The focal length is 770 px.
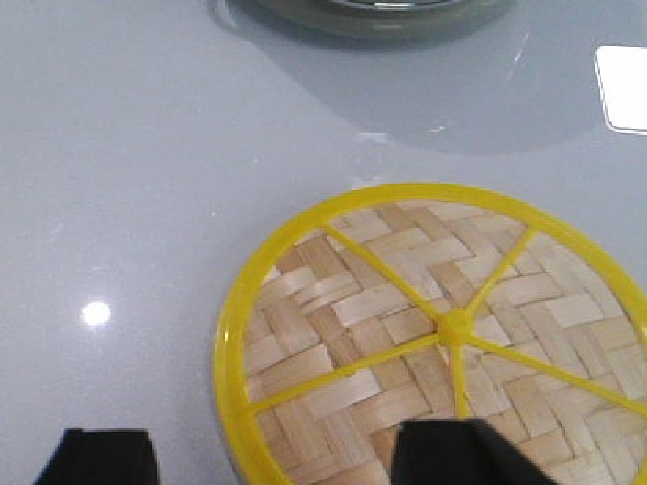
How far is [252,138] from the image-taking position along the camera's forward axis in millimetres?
474

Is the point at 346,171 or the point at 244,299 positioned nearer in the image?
the point at 244,299

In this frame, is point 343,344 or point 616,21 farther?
point 616,21

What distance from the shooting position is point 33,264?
40.9 centimetres

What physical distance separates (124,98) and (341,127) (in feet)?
0.454

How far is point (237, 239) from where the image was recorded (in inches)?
16.94

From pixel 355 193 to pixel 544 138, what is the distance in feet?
0.447

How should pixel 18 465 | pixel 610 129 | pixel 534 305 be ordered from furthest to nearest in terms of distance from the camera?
pixel 610 129
pixel 534 305
pixel 18 465

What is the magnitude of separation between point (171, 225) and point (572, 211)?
230mm

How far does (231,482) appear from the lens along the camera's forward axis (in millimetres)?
349

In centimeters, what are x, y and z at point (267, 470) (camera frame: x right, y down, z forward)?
(-2.4, 9.9, 33.2)

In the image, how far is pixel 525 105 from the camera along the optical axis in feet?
1.664

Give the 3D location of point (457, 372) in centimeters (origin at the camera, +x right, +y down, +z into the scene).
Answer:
(6.0, 5.8, 35.0)

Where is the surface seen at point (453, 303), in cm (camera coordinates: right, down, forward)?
(6.1, 2.9, 37.1)

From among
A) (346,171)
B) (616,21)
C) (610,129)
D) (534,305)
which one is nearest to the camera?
(534,305)

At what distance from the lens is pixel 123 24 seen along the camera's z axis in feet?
1.725

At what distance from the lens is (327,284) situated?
1.253 feet

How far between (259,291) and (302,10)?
0.665 ft

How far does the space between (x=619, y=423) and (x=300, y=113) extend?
0.255m

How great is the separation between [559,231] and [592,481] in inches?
5.36

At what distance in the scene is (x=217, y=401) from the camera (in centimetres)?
35.2

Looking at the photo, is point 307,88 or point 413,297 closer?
point 413,297

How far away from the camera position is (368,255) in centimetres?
39.3
